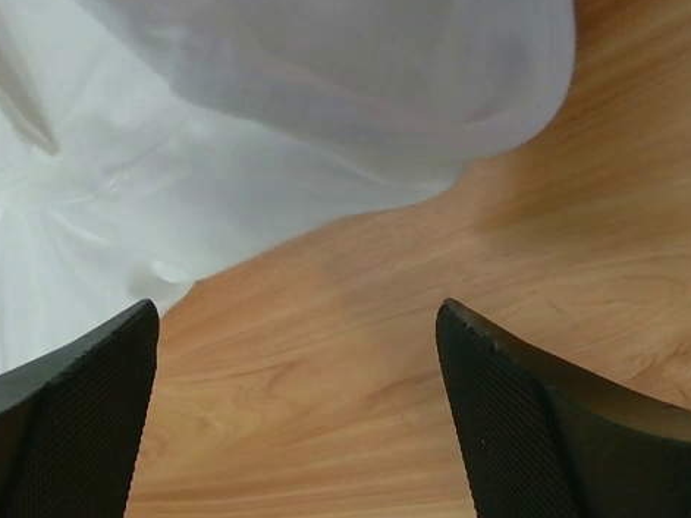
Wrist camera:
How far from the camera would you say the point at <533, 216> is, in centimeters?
Roughly 15.2 centimeters from the viewpoint.
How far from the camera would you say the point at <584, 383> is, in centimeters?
Roughly 9.2 centimeters from the viewpoint.
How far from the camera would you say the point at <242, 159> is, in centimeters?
Roughly 17.1 centimeters from the viewpoint.
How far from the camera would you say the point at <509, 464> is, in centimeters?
Roughly 10.1 centimeters from the viewpoint.
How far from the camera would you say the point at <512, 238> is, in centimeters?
Roughly 15.7 centimeters from the viewpoint.
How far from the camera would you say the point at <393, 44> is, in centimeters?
Roughly 13.9 centimeters from the viewpoint.
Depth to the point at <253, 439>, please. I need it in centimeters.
Roughly 26.7 centimeters.
